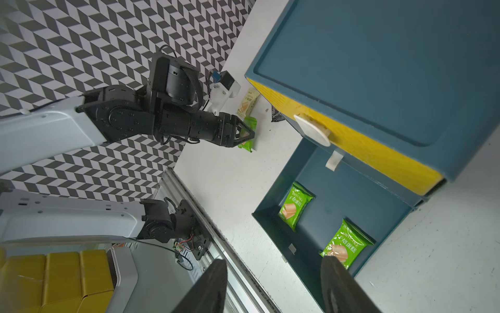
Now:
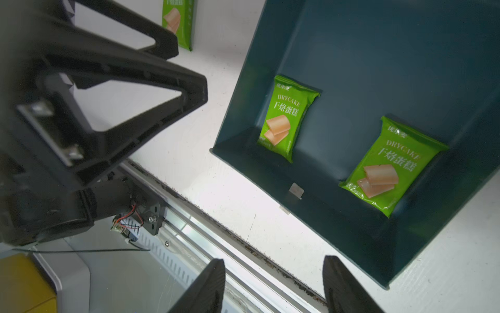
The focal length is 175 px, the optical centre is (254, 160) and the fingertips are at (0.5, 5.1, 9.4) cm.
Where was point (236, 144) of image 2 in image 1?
[265, 213]
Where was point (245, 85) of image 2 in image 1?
[278, 183]
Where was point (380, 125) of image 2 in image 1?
[341, 222]
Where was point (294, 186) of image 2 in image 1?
[291, 245]
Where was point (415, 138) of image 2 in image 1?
[355, 234]
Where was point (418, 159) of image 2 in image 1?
[357, 247]
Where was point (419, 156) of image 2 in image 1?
[358, 245]
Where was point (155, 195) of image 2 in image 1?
[207, 231]
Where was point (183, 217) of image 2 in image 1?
[219, 250]
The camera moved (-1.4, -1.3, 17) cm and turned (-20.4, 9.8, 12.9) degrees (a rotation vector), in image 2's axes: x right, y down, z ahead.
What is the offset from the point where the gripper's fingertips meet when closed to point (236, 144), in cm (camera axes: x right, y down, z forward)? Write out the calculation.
In image 1: (265, 213)
Lens distortion: small
Corrected for the turn = (265, 213) rotated by (20.4, -9.8, -12.9) degrees = (239, 149)
Parallax in y = 149 - 144 = 5 px, too small to triangulate
Estimated depth ≈ 20.3 cm
Right of the camera ≈ -2.1 cm
Down from the camera ≈ -1.7 cm
Offset = (right, down, depth) - fingertips = (-2.1, -1.7, 20.3) - (0.5, 5.1, 9.4) = (-2.6, -6.8, 10.9) cm
Would the fingertips close on that exact spot? no
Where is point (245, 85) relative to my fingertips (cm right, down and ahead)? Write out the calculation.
In image 1: (278, 183)
Lens distortion: small, but non-square pixels can throw off triangulation
Estimated depth ≈ 17.0 cm
Right of the camera ≈ -0.9 cm
Down from the camera ≈ -6.7 cm
Offset = (right, down, depth) - fingertips = (-0.9, -6.7, 17.0) - (0.5, 5.1, 9.4) = (-1.4, -11.8, 7.6) cm
Would the fingertips close on that exact spot? no
